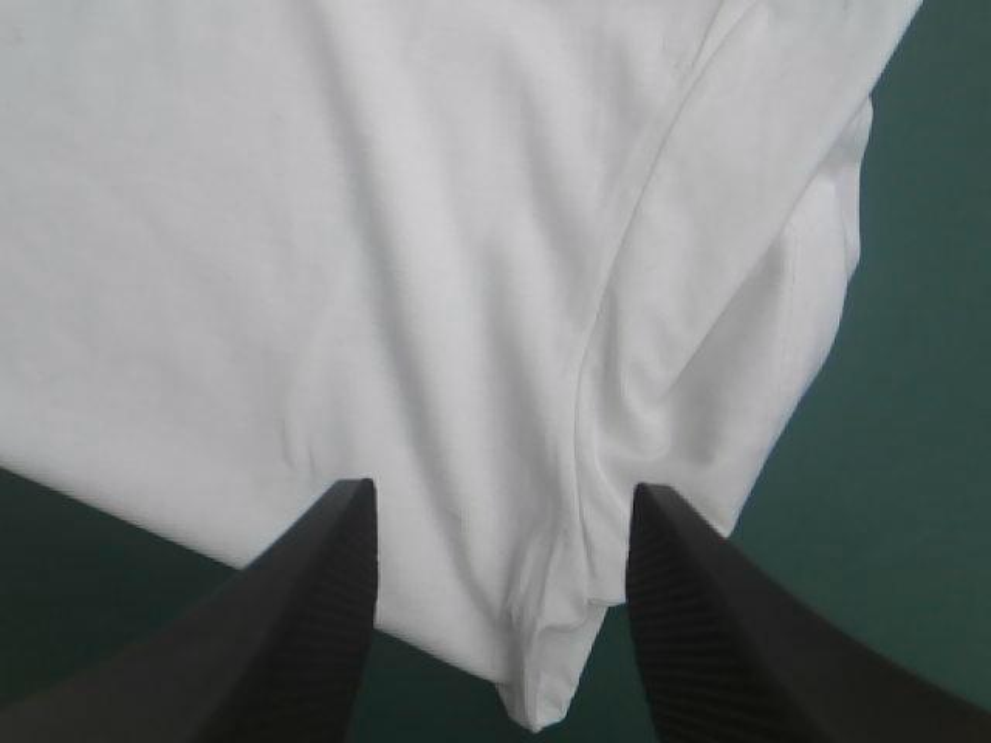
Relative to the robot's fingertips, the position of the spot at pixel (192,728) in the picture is lower.
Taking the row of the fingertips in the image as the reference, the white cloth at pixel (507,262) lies above it.
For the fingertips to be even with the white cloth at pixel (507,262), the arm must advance 15.0cm.
